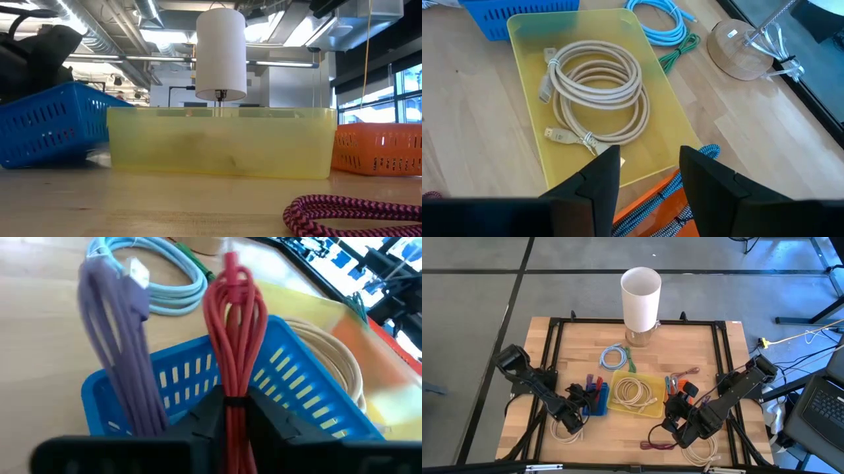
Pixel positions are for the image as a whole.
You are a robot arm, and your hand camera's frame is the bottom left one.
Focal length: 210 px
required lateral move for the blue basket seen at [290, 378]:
right
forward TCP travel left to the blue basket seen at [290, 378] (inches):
1.2
